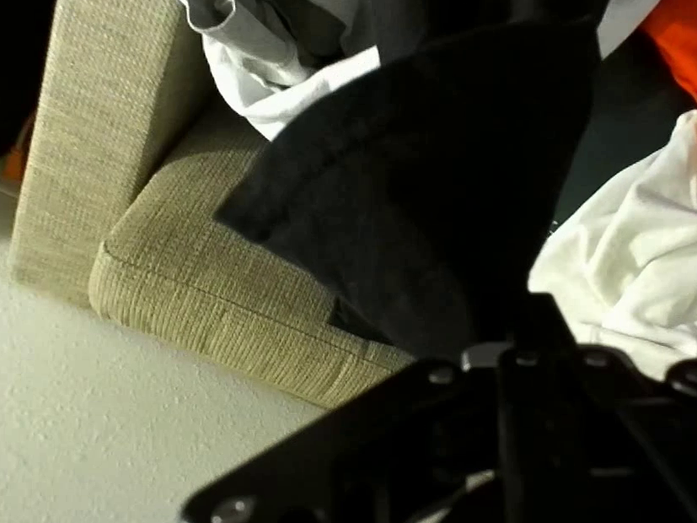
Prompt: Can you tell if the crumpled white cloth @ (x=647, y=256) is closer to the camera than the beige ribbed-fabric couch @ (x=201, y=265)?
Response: Yes.

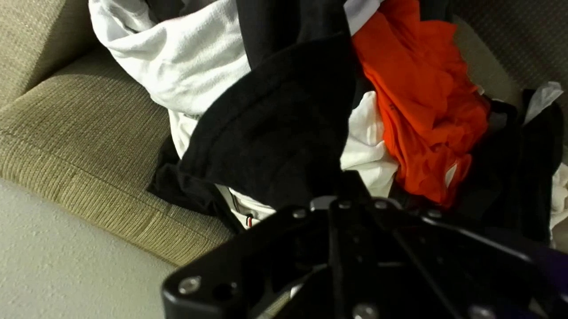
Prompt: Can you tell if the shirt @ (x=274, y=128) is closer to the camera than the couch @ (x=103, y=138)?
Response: Yes.

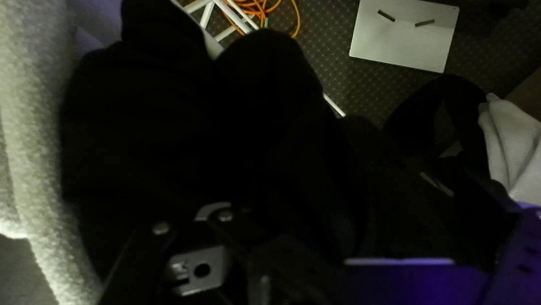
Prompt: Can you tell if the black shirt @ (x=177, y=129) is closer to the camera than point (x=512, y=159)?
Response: Yes.

